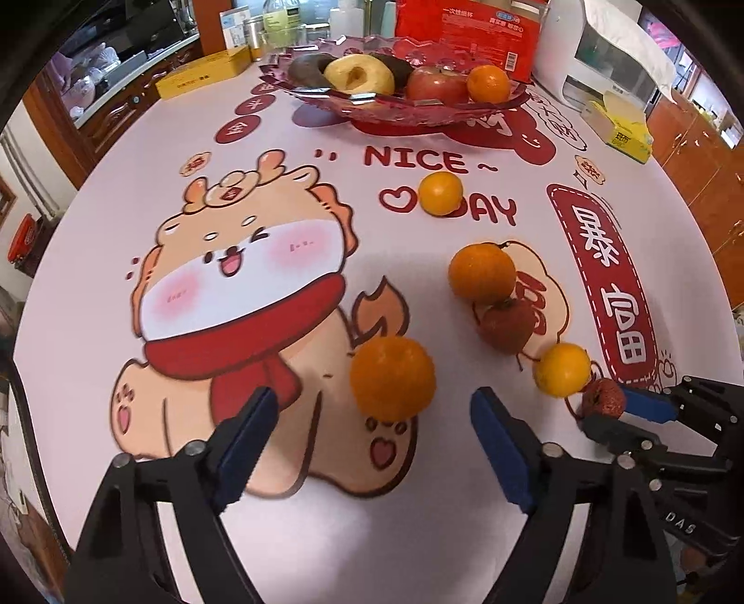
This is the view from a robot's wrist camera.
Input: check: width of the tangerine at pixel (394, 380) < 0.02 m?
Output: No.
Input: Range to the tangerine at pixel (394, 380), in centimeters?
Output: Approximately 11.8 cm.
